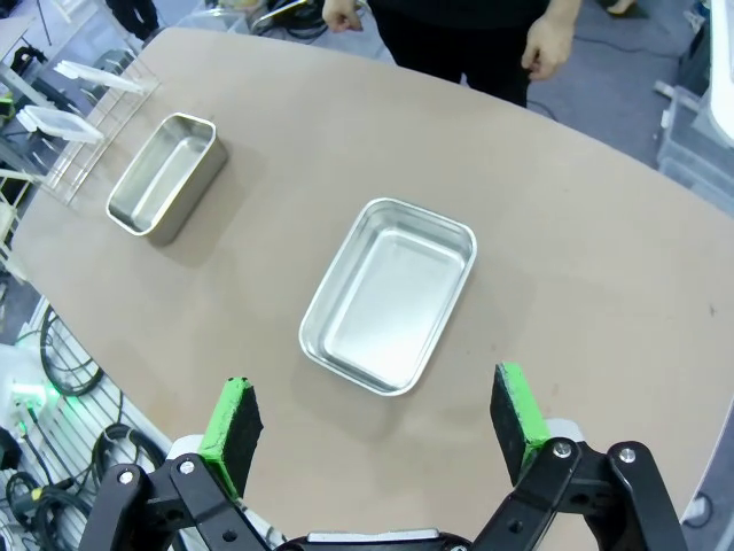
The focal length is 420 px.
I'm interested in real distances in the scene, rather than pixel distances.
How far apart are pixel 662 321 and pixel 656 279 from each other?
50mm

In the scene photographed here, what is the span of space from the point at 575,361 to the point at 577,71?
1.724 metres

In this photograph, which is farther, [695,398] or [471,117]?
[471,117]

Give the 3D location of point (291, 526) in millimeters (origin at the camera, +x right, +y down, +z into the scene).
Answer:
(-83, 263, 396)

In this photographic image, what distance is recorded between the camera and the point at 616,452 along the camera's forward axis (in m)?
0.082

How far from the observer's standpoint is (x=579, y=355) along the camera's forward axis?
394 mm

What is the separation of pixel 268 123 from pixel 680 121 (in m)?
1.678

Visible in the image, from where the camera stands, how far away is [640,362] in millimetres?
377

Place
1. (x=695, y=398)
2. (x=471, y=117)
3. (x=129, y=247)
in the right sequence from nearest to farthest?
(x=695, y=398), (x=471, y=117), (x=129, y=247)

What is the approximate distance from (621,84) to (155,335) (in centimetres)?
200.0

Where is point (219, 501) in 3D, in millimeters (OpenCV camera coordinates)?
(-32, 46, 77)

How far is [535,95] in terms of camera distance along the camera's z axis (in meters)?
1.559

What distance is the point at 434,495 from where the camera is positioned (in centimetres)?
38.1

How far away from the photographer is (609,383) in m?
0.378

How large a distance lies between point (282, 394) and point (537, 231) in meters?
0.338

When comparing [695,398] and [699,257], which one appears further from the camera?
[699,257]

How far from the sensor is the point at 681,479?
0.325 meters

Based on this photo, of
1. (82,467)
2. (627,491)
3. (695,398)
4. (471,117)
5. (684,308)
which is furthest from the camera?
(82,467)

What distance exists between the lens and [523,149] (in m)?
0.476

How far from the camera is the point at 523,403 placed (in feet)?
0.353

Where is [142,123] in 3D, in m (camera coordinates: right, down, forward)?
(-0.407, -0.290, 0.638)

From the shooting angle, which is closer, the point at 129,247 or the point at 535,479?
the point at 535,479

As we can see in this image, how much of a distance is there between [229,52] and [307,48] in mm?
162
